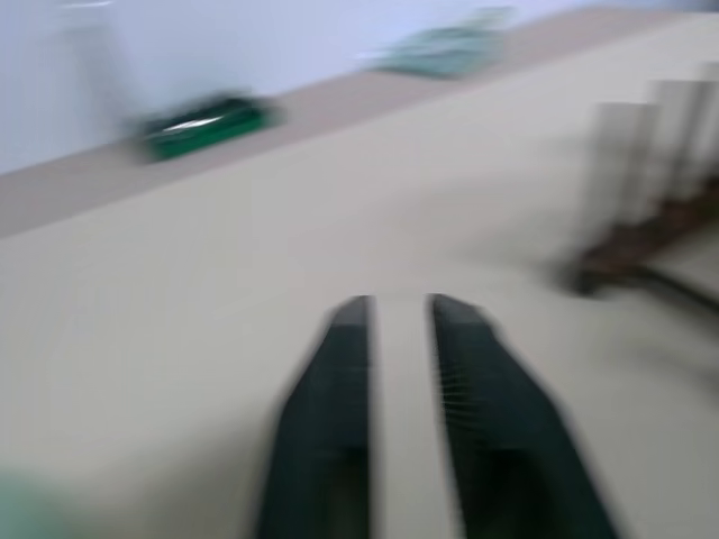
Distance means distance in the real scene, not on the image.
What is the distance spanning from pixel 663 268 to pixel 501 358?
22.3cm

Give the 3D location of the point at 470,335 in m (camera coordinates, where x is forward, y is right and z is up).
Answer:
(0.078, 0.019, -0.011)

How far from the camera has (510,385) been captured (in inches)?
2.70

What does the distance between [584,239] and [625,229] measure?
0.026m

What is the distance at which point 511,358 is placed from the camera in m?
0.073

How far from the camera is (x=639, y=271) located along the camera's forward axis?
0.230 metres

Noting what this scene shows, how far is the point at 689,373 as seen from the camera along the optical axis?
0.618ft

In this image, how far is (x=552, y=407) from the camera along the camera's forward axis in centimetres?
6.6

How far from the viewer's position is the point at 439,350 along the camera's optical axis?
0.266ft

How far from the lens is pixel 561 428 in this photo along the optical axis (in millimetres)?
64

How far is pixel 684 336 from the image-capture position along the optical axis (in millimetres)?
205

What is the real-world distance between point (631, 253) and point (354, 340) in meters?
0.213

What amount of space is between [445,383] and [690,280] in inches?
8.90

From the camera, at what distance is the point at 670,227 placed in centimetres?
24.6

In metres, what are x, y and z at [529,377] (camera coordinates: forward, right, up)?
(0.070, 0.027, -0.017)

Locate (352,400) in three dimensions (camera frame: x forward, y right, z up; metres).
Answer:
(0.066, -0.001, -0.019)
